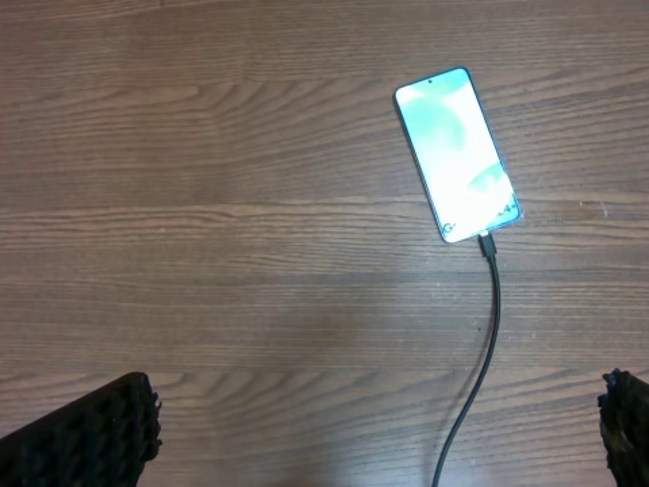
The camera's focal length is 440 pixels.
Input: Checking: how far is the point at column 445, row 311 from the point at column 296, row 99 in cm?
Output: I get 25.1 cm.
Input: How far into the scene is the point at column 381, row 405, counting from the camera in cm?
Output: That's 40.0 cm.
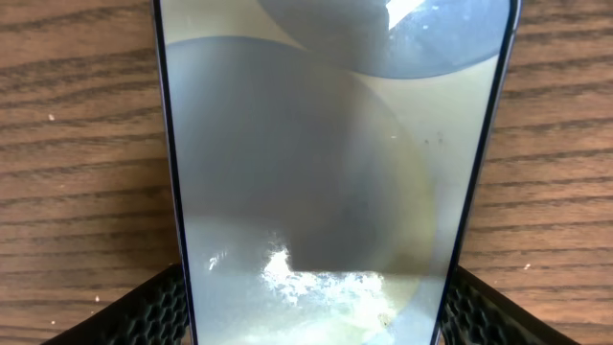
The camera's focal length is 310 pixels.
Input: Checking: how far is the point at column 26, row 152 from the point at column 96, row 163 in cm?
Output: I get 1.9 cm.
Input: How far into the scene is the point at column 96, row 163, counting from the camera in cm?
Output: That's 8.4 cm.
